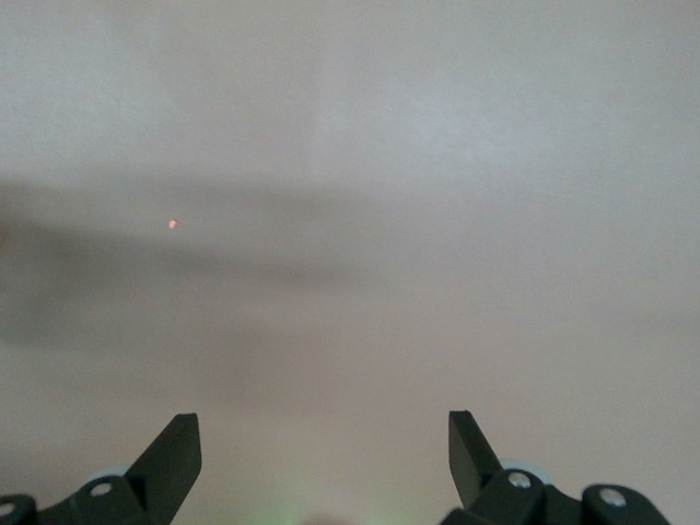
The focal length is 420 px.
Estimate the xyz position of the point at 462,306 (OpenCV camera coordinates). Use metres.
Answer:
(0.151, 0.059, 0.585)

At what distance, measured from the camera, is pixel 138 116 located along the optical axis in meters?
0.551

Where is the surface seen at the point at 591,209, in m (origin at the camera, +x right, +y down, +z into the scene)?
(0.306, -0.070, 0.540)

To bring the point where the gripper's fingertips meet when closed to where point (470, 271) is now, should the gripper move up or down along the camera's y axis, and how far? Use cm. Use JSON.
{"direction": "up", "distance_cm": 5.0}

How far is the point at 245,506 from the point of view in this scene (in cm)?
69.6

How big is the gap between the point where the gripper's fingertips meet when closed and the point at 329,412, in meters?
0.505

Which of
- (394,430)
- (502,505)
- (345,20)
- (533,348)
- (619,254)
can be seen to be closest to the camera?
(502,505)

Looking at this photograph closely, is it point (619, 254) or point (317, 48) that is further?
point (619, 254)

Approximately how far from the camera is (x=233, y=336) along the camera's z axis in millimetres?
620

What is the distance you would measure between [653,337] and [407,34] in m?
0.518

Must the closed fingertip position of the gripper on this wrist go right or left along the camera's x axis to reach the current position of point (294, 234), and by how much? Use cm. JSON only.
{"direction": "left", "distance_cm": 6.8}

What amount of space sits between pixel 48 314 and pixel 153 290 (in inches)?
6.88

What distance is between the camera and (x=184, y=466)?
0.136 metres

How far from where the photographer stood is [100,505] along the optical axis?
0.097 meters

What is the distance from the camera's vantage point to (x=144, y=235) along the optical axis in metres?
0.591

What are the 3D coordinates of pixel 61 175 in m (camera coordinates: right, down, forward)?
(-0.401, -0.122, 0.577)

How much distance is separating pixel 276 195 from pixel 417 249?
202 millimetres

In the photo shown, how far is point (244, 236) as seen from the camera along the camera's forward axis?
58.2cm

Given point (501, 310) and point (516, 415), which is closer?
point (501, 310)

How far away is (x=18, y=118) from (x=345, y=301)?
50.3 cm

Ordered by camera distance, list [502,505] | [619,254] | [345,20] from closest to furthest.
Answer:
[502,505]
[345,20]
[619,254]

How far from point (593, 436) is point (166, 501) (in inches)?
26.42

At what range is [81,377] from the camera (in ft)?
2.147

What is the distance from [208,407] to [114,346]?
17.0 centimetres

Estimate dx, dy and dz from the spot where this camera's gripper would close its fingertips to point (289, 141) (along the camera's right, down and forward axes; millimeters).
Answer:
(-71, -218, 382)

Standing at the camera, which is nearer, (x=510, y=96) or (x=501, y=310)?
(x=510, y=96)

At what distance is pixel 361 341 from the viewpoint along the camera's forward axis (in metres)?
0.608
